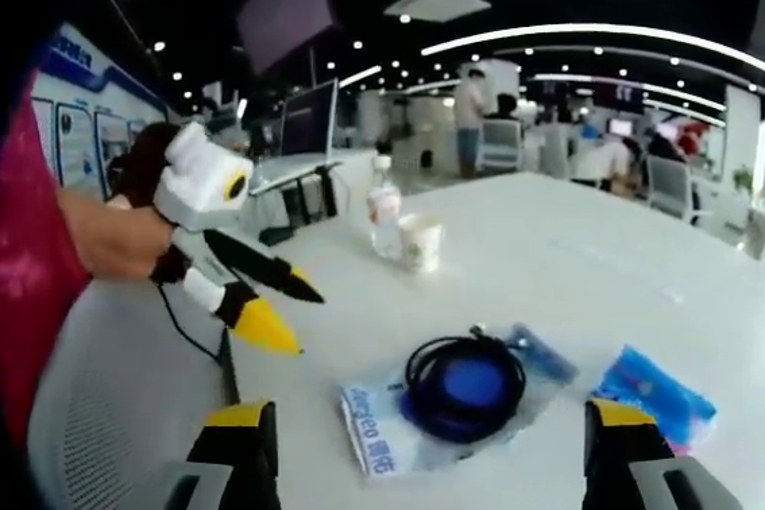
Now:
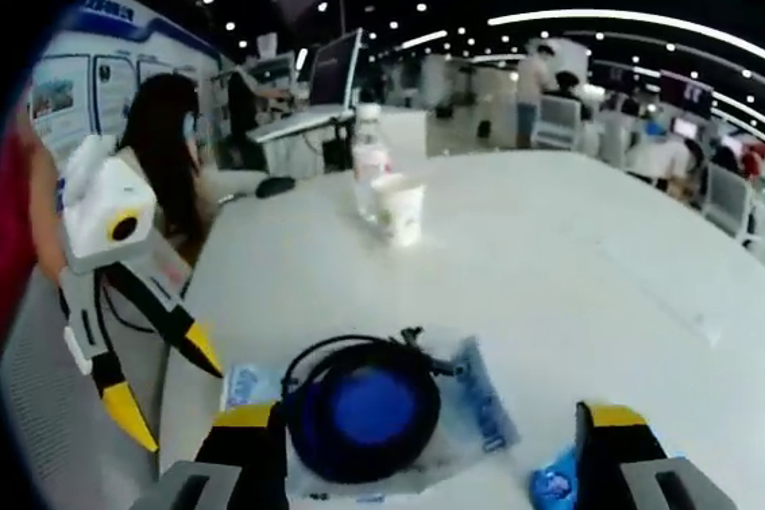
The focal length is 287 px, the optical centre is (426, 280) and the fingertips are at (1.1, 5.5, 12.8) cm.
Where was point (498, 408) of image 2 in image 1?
[557, 358]
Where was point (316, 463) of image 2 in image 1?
[450, 434]
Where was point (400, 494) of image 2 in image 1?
[519, 430]
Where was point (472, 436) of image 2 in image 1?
[546, 379]
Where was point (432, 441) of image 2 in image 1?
[524, 392]
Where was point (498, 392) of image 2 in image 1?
[554, 349]
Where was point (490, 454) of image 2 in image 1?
[563, 385]
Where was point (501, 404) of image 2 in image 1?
[559, 355]
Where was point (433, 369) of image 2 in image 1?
[507, 346]
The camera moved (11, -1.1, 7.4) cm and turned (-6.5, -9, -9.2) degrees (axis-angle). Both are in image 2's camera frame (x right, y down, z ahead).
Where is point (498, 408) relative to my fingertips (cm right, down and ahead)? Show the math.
Same point in image 1: (557, 358)
Lens distortion: too large to triangulate
Estimated depth: about 16.9 cm
Right of the camera: about 4.7 cm
Down from the camera: about 8.3 cm
Offset = (right, down, depth) - fingertips = (4.7, 8.3, 16.9) - (1.1, 5.5, 12.8) = (3.6, 2.8, 4.1) cm
Would closing now pinch that exact spot? no
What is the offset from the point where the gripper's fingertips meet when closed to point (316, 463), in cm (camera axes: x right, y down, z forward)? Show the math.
Same point in image 1: (450, 434)
Lens distortion: too large to triangulate
Estimated depth: about 14.9 cm
Right of the camera: about -7.1 cm
Down from the camera: about 11.9 cm
Offset = (right, down, depth) - fingertips = (-7.1, 11.9, 14.9) - (1.1, 5.5, 12.8) = (-8.2, 6.4, 2.1) cm
Would closing now pinch that exact spot? no
